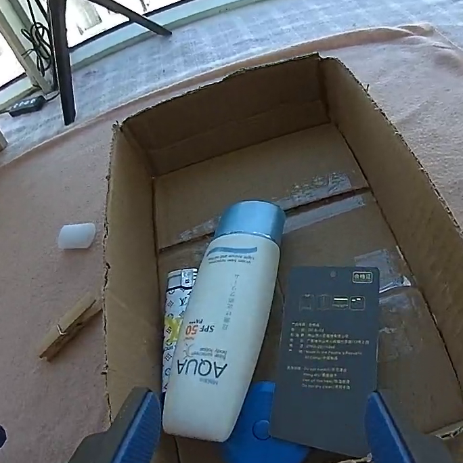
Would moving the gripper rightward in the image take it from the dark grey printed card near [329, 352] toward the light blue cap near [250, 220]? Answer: no
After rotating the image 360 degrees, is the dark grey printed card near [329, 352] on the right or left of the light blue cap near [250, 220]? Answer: right
